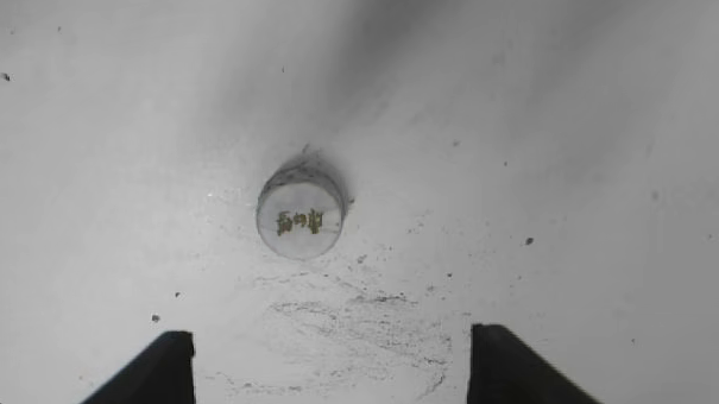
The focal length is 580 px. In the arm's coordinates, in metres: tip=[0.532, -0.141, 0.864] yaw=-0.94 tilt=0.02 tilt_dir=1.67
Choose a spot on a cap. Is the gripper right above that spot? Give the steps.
Cap: pixel (301, 219)
Where the gripper would land: (336, 231)
Gap right in the image ≈ -0.012 m
Gap up in the image ≈ 0.004 m
Image right, in the arm's axes = (cos(yaw), sin(yaw)) = (cos(-0.94), sin(-0.94)) = (0.590, -0.808)
Image up, in the arm's axes = (-sin(yaw), cos(yaw)) = (0.808, 0.590)
Move = gap right × image right + gap up × image up = -0.012 × (0.590, -0.808) + 0.004 × (0.808, 0.590) = (-0.004, 0.012) m
Goal = tip + move = (0.532, -0.141) + (-0.004, 0.012) = (0.528, -0.129) m
Distance to move = √((-0.004)² + 0.012²) = 0.013 m
Lined up (within 0.02 m)? 0.013 < 0.02, so yes
